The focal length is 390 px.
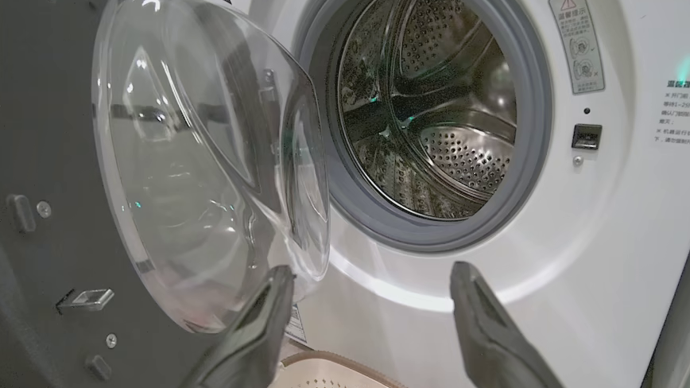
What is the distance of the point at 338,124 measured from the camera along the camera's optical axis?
2.010 feet

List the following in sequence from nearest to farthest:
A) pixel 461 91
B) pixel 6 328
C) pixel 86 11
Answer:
1. pixel 6 328
2. pixel 86 11
3. pixel 461 91

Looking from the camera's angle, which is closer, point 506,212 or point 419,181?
point 506,212

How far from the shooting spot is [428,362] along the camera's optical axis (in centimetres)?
56.4

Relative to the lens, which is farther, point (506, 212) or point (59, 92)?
point (506, 212)

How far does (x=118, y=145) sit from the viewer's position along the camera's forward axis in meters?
0.221

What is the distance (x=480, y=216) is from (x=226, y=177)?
0.967 feet

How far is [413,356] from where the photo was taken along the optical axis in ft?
1.897

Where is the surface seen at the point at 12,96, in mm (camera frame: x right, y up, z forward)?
(-136, 40, 164)

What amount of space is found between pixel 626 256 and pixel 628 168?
86 mm

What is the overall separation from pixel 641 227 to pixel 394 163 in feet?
1.725

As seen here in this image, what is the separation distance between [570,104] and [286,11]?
347mm

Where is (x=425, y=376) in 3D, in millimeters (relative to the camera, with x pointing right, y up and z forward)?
(124, -283, 580)

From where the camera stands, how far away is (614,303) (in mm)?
359

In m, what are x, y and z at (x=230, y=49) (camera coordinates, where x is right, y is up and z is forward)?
(-0.084, 0.105, 0.294)

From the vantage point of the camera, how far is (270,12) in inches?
20.05

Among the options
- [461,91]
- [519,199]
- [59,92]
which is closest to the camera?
[59,92]

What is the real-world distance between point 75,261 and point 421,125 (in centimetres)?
72.4

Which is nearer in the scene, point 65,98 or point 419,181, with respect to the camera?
point 65,98

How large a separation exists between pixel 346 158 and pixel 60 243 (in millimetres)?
459

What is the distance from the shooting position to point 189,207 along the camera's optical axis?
243mm

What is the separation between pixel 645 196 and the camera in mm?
310

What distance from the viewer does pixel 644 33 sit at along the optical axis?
27.3cm
